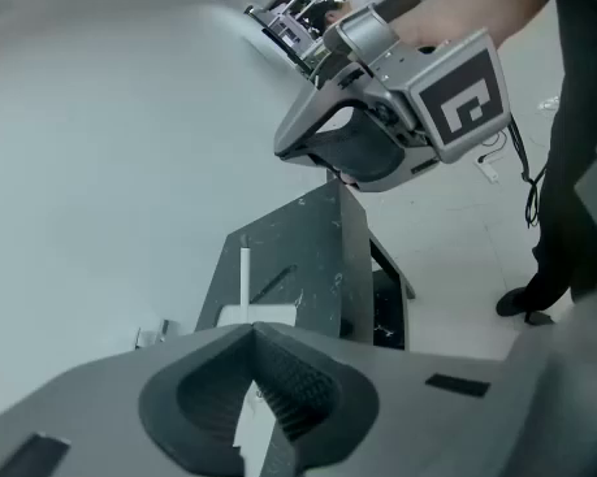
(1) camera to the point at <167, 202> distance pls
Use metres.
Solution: 0.636 m
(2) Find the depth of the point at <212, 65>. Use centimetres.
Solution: 98.5 cm
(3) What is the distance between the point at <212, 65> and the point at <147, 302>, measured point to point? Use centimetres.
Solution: 151.1 cm
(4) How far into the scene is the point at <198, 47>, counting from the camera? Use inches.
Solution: 36.3 in
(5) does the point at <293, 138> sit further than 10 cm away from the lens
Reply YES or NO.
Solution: YES
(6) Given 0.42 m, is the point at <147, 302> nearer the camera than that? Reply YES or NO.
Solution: NO
